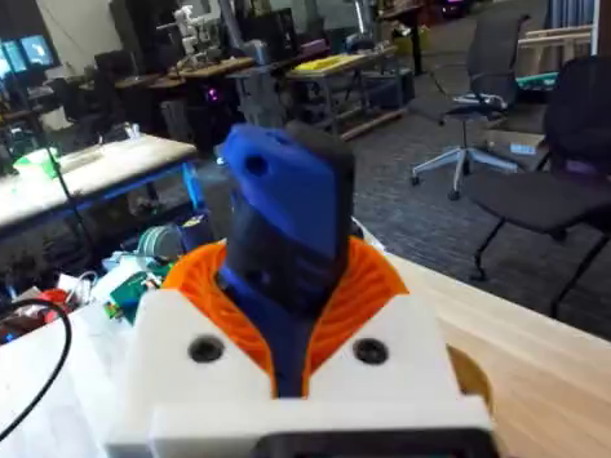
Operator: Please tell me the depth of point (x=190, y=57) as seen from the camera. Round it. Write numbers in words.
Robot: five hundred fifty-one centimetres
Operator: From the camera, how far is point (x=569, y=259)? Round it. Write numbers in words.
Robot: two hundred twenty-eight centimetres
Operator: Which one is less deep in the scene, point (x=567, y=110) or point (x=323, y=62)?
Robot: point (x=567, y=110)
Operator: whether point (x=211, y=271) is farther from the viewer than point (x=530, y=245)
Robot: nope
